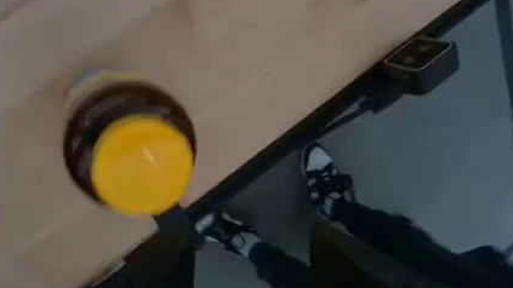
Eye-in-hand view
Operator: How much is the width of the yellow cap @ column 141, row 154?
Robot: Roughly 0.047 m.
